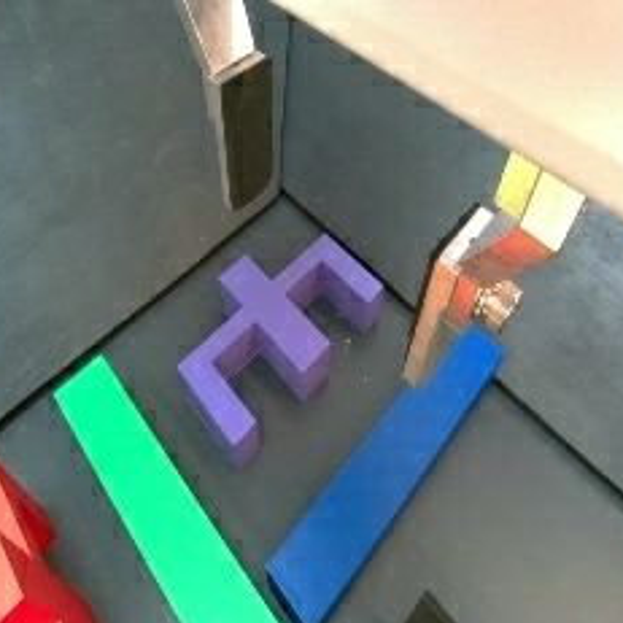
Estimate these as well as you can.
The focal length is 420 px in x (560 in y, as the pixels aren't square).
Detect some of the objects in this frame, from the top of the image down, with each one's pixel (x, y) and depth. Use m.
- yellow block: [546, 206]; 0.096 m
- purple E-shaped block: [265, 314]; 0.329 m

